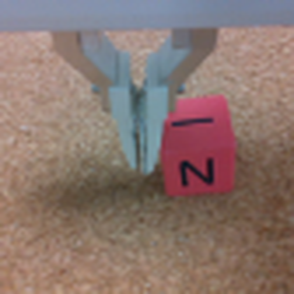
Based on the photo, the length of the pink block is estimated at 4.6 cm.
A gripper closing on the pink block needs an opening of about 3.1 cm.
